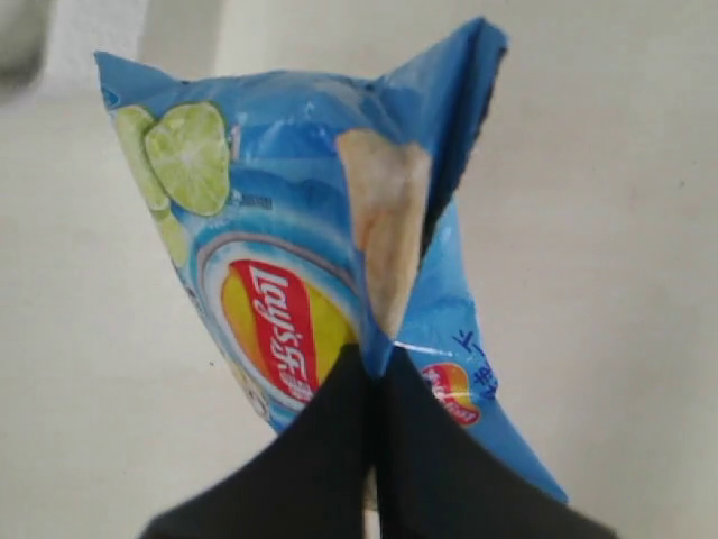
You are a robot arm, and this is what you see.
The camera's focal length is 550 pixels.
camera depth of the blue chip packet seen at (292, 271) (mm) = 121
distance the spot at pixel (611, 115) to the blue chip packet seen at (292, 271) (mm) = 216
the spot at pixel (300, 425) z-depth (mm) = 84
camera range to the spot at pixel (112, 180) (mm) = 267
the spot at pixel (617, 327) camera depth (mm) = 290
